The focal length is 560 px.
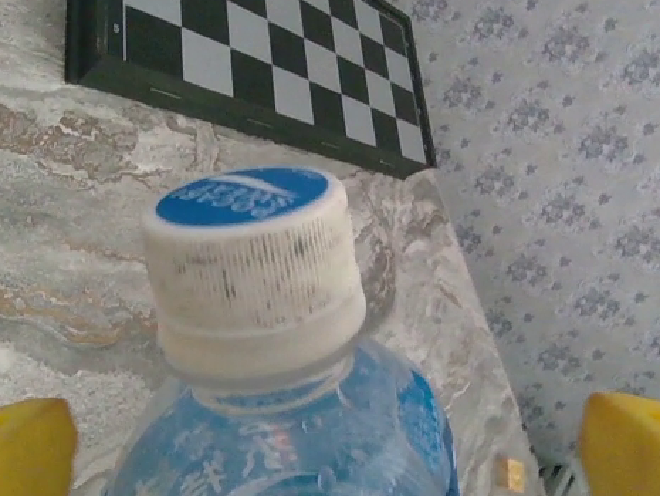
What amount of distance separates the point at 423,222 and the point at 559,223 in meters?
0.18

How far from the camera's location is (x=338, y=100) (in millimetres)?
467

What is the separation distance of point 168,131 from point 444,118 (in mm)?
422

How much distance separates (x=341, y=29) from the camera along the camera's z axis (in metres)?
0.50

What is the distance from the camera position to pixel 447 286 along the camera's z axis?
60.2 cm

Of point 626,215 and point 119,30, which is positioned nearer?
point 119,30

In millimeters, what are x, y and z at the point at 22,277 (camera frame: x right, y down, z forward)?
(-162, 16, 288)

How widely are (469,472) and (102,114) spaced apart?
45.6 cm

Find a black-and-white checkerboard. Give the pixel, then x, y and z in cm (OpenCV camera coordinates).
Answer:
(253, 19), at (-5.8, -17.3, 41.1)

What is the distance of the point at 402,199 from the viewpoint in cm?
57.8

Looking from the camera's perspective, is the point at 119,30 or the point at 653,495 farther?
the point at 119,30

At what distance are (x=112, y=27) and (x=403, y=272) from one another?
1.120 ft

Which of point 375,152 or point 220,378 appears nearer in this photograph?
point 220,378

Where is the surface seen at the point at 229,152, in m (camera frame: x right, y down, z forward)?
(-0.076, -0.072, 0.416)

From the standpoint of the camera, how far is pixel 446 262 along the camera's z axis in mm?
614

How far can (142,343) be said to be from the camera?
330 mm

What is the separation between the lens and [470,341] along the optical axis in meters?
0.61

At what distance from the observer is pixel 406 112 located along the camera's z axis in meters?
0.55
